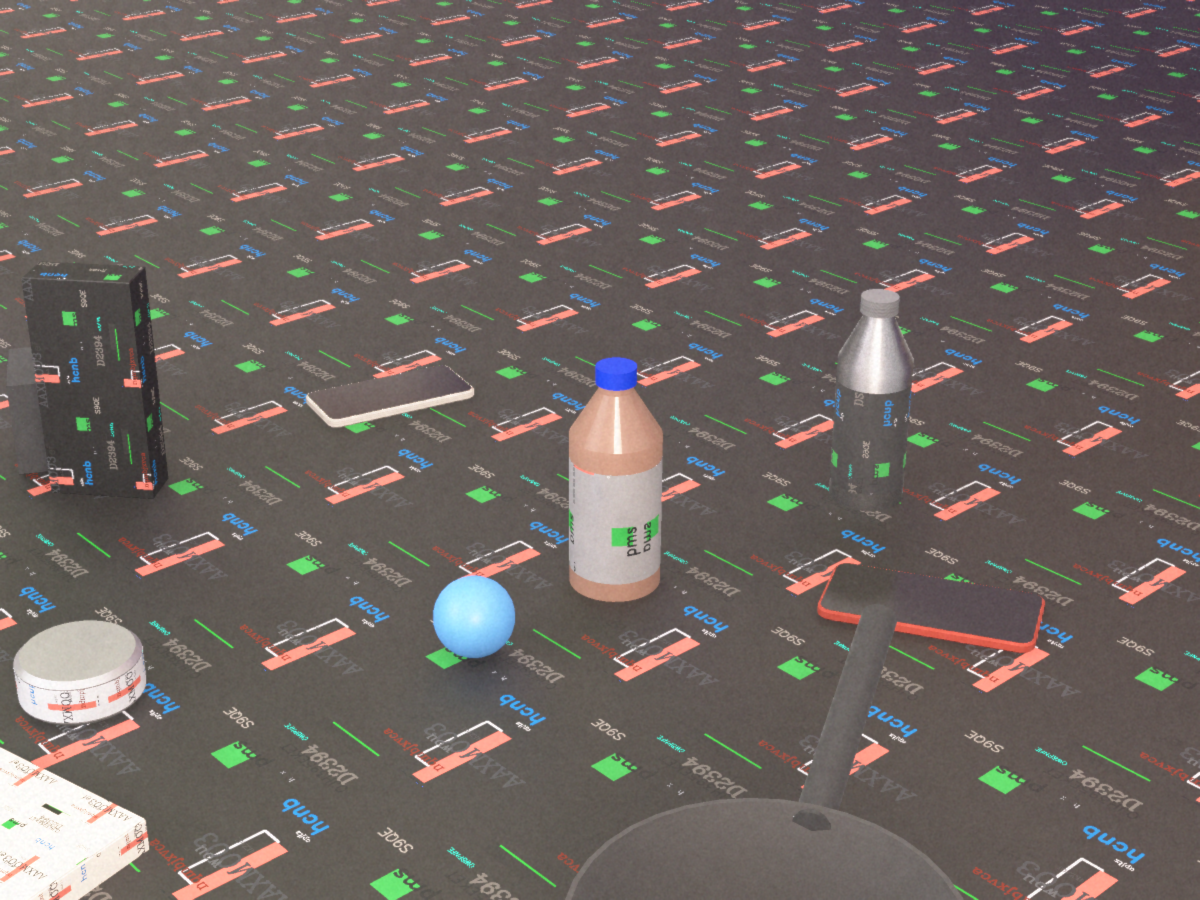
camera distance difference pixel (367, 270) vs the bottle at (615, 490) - 0.66 m
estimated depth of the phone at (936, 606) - 1.39 m
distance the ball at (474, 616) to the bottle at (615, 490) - 0.14 m
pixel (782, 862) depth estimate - 1.02 m
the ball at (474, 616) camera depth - 1.30 m
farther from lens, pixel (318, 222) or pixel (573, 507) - Pixel (318, 222)
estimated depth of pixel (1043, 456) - 1.63 m
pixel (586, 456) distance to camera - 1.36 m
